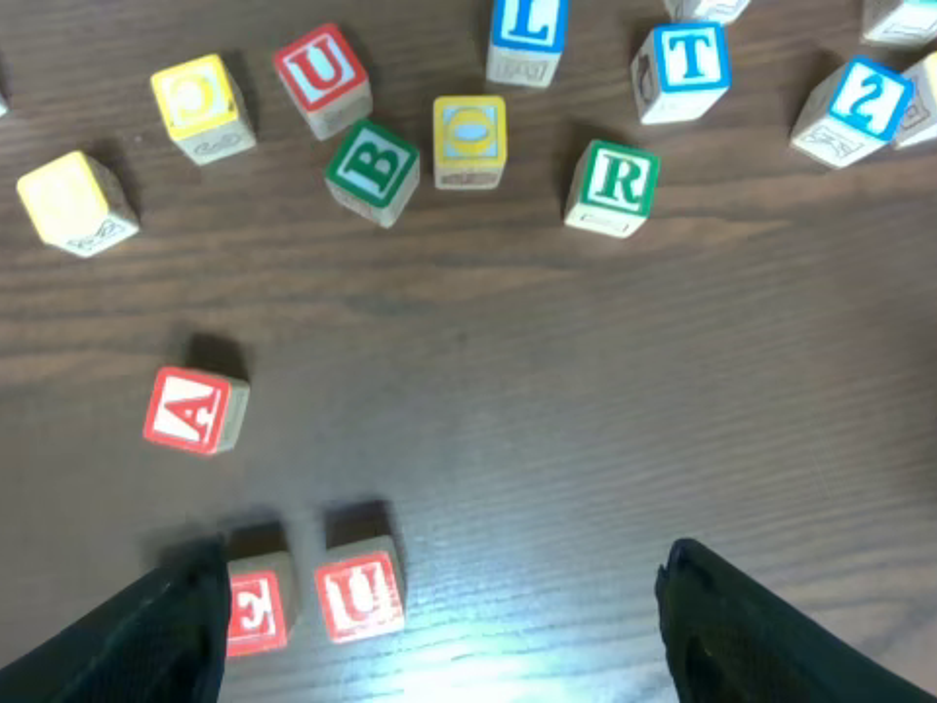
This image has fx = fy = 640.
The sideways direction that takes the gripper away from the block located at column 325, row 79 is right.
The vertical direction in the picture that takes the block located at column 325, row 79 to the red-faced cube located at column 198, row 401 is down.
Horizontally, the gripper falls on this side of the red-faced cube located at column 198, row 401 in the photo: right
